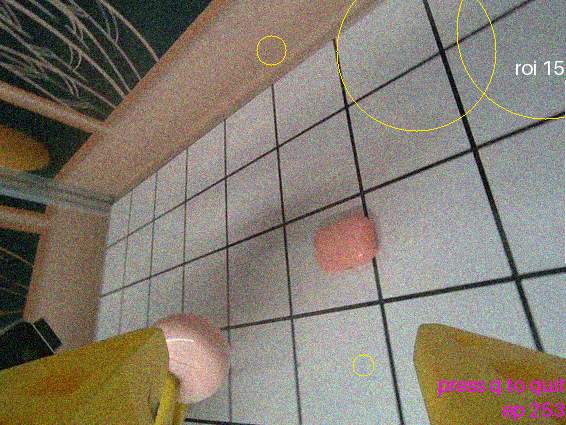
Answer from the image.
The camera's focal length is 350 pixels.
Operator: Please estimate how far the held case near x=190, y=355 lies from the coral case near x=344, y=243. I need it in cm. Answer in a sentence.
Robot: My estimate is 17.1cm.
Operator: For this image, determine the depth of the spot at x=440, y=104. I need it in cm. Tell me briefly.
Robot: Looks like 29.4cm.
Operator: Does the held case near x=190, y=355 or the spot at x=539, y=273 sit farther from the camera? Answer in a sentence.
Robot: That's the spot at x=539, y=273.
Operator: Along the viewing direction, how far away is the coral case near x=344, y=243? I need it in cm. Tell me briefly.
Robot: 30.5cm from the camera.
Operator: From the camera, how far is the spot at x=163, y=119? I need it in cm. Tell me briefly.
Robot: 57.3cm.
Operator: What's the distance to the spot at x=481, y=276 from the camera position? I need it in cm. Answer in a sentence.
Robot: I'd estimate 24.4cm.
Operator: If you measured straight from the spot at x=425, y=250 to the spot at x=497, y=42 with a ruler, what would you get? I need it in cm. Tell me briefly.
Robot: Close to 17.4cm.
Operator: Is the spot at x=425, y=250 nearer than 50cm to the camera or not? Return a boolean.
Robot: true
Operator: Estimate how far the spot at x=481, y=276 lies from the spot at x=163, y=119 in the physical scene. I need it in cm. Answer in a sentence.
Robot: It comes to 51.2cm.
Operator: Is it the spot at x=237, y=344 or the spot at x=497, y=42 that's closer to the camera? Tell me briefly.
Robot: The spot at x=497, y=42.
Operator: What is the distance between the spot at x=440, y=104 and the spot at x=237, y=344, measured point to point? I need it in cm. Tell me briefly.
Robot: 32.1cm or so.
